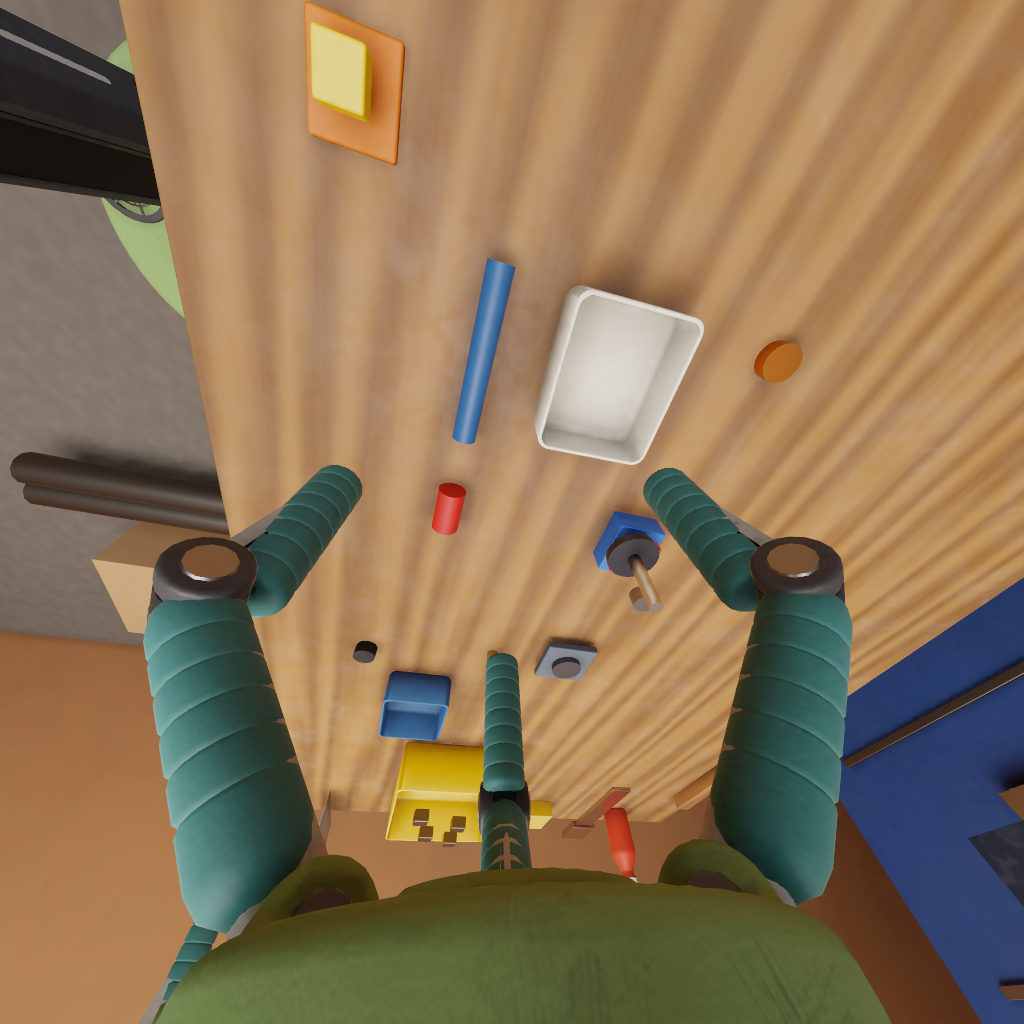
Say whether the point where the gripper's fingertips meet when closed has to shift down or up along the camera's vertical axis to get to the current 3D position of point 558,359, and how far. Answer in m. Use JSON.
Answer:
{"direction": "up", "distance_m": 0.122}

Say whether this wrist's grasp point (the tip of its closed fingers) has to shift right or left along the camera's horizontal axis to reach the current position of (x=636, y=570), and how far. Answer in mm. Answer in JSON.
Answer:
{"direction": "right", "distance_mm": 117}

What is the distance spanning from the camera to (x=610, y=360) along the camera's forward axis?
0.954ft

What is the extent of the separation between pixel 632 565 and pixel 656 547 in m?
0.030

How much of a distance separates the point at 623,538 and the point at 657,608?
0.070 m

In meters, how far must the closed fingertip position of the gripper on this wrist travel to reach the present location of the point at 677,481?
0.061

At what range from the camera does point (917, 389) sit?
31.9 cm

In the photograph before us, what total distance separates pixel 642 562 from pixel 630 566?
12 mm

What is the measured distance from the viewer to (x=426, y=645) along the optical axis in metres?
0.498

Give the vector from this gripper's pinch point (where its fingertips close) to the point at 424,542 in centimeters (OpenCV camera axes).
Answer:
(-9.2, 1.7, 26.5)

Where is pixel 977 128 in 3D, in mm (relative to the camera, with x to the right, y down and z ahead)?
(287, -236, 224)

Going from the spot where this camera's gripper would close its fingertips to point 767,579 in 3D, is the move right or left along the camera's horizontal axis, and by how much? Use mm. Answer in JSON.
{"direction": "right", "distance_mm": 50}

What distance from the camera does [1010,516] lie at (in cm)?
41.0

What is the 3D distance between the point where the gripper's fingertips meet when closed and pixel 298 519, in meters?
0.066

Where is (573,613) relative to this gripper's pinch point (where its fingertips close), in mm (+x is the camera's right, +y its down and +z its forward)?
(83, 116, 344)

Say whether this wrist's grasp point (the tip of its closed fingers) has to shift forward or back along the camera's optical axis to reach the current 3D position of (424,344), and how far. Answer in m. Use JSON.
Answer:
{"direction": "forward", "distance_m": 0.152}

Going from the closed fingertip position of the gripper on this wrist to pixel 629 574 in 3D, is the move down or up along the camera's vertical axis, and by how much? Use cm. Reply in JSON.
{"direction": "down", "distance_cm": 4.7}

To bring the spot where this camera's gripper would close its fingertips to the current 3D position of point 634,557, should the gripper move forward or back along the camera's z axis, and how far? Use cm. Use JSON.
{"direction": "forward", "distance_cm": 21.8}

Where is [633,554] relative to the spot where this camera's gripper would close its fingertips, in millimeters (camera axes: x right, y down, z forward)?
(120, 25, 221)

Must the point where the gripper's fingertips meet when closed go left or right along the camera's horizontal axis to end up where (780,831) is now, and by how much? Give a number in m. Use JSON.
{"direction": "right", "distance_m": 0.036}
